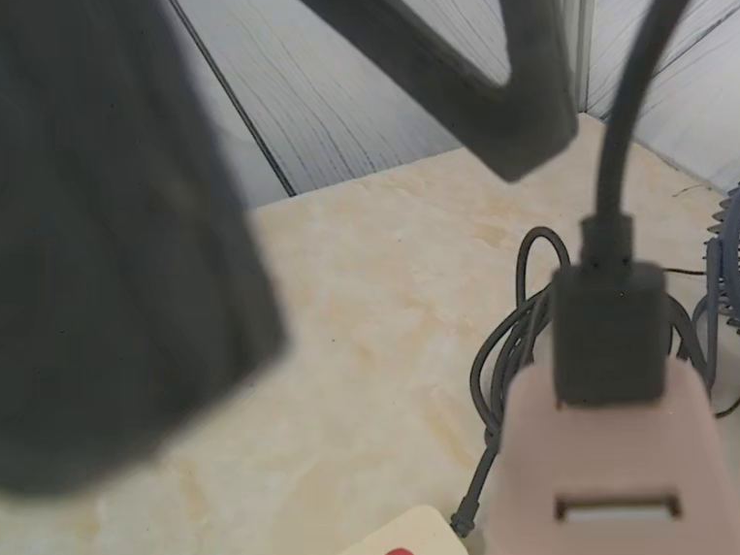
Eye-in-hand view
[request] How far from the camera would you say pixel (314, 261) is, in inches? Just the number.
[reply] 21.3
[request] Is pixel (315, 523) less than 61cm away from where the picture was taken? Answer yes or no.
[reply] yes
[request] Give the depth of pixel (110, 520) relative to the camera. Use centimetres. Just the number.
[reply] 39.2
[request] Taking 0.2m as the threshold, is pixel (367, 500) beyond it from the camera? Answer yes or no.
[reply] yes
